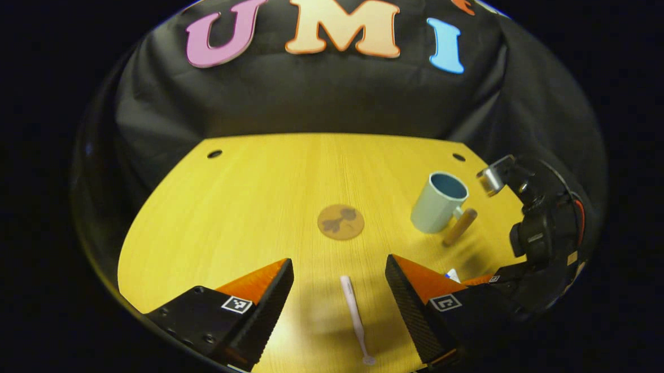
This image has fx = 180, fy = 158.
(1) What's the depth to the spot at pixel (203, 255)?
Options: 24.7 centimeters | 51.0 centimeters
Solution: 24.7 centimeters
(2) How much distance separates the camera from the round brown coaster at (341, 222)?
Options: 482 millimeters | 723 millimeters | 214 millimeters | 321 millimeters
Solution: 321 millimeters
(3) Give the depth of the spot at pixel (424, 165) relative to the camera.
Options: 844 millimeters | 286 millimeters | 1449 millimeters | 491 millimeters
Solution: 491 millimeters
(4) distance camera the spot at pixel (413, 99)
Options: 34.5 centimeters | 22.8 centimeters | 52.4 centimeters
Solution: 52.4 centimeters
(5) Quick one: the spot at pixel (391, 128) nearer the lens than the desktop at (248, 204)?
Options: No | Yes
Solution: No
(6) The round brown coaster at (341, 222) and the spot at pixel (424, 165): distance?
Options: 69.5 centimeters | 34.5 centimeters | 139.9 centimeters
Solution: 34.5 centimeters
